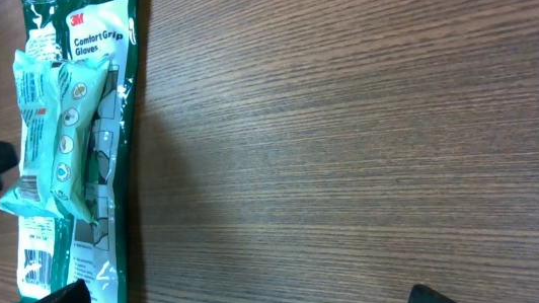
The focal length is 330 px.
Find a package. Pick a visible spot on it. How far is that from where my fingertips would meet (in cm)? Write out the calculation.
Where the fingertips would meet: at (247, 300), depth ≈ 9.5 cm
Package: at (59, 85), depth ≈ 23.0 cm
Forward = object depth − fingertip depth = 23.0 − 9.5 = 13.5 cm
Right of the fingertips ≈ -13.3 cm
Down from the fingertips ≈ -10.1 cm
Total distance = √(forward² + right² + down²) = √(13.5² + (-13.3)² + (-10.1)²) = 21.5 cm
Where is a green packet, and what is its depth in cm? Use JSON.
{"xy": [81, 28], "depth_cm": 24.6}
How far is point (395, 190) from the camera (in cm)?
16.3
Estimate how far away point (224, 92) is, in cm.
20.7
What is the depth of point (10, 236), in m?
0.326
